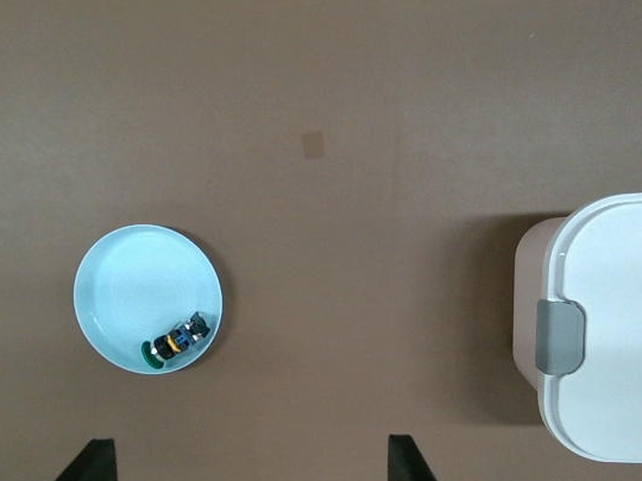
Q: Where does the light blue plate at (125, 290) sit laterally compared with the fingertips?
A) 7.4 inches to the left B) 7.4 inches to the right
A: A) 7.4 inches to the left
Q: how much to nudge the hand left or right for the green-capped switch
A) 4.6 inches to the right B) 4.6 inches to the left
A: B) 4.6 inches to the left
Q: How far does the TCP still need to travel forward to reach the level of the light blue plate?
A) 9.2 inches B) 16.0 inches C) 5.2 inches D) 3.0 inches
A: B) 16.0 inches
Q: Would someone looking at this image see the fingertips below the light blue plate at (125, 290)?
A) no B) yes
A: B) yes
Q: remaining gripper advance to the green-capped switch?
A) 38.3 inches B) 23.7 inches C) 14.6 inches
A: C) 14.6 inches
